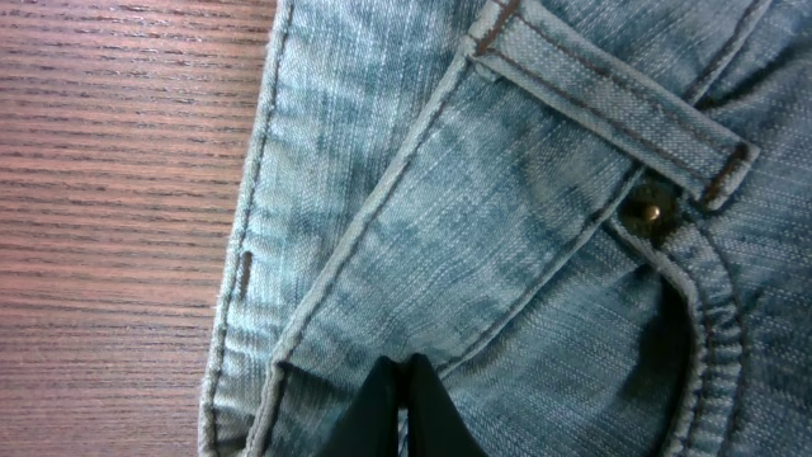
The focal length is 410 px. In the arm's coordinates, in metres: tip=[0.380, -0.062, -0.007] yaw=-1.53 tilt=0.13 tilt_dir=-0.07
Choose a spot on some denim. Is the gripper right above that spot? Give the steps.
Denim: at (472, 122)
Going straight down, the gripper lands at: (402, 375)
Offset right in the image ≈ 0.011 m
Offset up in the image ≈ 0.057 m
Image right, in the arm's axes = (cos(yaw), sin(yaw)) = (cos(-1.53), sin(-1.53)) = (0.041, -0.999)
Image up, in the arm's axes = (-sin(yaw), cos(yaw)) = (0.999, 0.041)
Move = offset right * image right + offset up * image up = 0.011 * (0.041, -0.999) + 0.057 * (0.999, 0.041) = (0.057, -0.009) m
Target = tip + move = (0.380, -0.062) + (0.057, -0.009) = (0.437, -0.071) m
Length of the move = sqrt(0.057^2 + (-0.009)^2) = 0.058 m
Lined up (within 0.02 m)? 0.058 >= 0.02, so no
